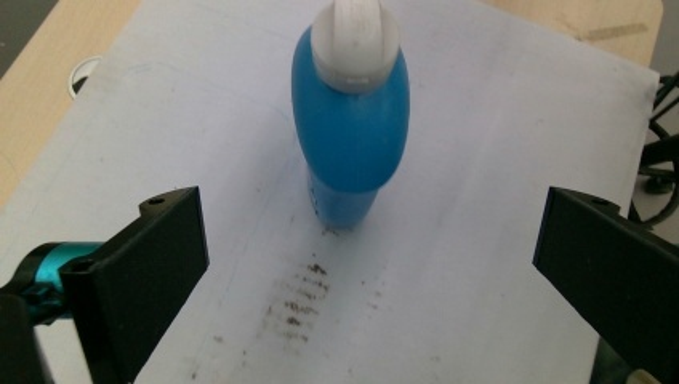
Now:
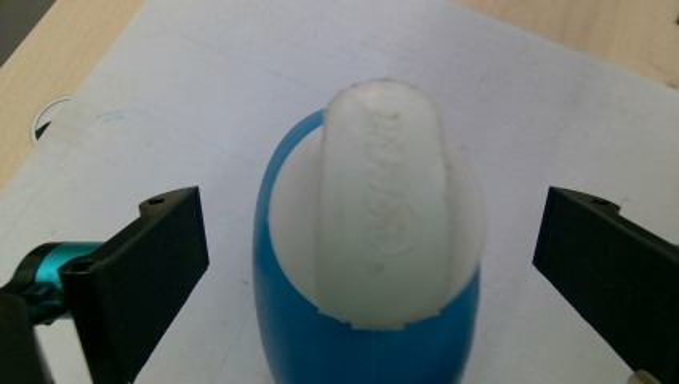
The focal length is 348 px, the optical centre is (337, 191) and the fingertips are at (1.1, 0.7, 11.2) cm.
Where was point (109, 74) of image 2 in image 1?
[135, 35]
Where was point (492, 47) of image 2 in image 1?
[441, 8]
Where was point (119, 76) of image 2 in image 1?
[142, 36]
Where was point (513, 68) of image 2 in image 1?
[457, 24]
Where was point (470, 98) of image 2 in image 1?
[424, 48]
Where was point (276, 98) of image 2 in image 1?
[273, 51]
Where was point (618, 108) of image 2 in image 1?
[535, 54]
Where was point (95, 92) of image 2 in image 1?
[124, 49]
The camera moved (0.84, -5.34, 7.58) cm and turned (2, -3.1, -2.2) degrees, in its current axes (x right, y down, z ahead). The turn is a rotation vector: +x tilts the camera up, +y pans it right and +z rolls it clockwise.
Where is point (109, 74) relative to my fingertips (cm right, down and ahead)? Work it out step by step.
Same point in image 1: (135, 35)
Lens distortion: small
Without the rotation = (135, 35) rotated by (-2, 3.1, 2.2) degrees = (168, 47)
Shift in x = 168 - 109 = 59 px
Pixels from centre = 168 - 337 = -169 px
Depth = (focal length * move right - pixels from centre * move ahead) / shift = (348 * 0.84 - (-169) * 7.58) / 59 = (292.32 - (-1281.02)) / 59 = 1573.34 / 59 = 26.7 cm
Right of the camera ≈ -17.8 cm
Down from the camera ≈ -9.0 cm
Offset = (right, down, depth) - fingertips = (-17.8, -9.0, 26.7) - (1.1, 0.7, 11.2) = (-18.9, -9.7, 15.5) cm
Would the fingertips close on that exact spot? no
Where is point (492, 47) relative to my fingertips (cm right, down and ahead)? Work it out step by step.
Same point in image 1: (441, 8)
Lens distortion: small
Without the rotation = (441, 8) rotated by (-2, 3.1, 2.2) degrees = (467, 25)
Shift in x = 467 - 492 = -25 px
Pixels from centre = 467 - 337 = 130 px
Depth = (focal length * move right - pixels from centre * move ahead) / shift = (348 * 0.84 - 130 * 7.58) / (-25) = (292.32 - 985.4) / (-25) = -693.08 / (-25) = 27.7 cm
Right of the camera ≈ 12.4 cm
Down from the camera ≈ -11.6 cm
Offset = (right, down, depth) - fingertips = (12.4, -11.6, 27.7) - (1.1, 0.7, 11.2) = (11.3, -12.3, 16.5) cm
Would the fingertips close on that exact spot? no
